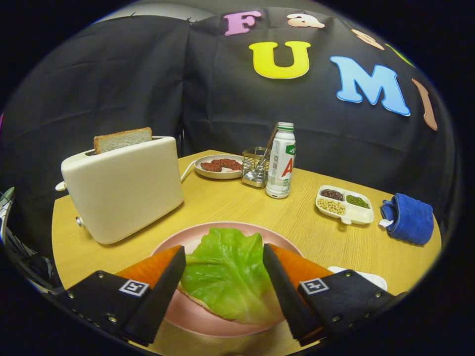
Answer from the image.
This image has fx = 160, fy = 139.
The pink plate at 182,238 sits 227 mm from the camera.
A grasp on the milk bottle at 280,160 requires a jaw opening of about 56 mm.
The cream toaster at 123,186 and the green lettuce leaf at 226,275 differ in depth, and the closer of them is the green lettuce leaf.
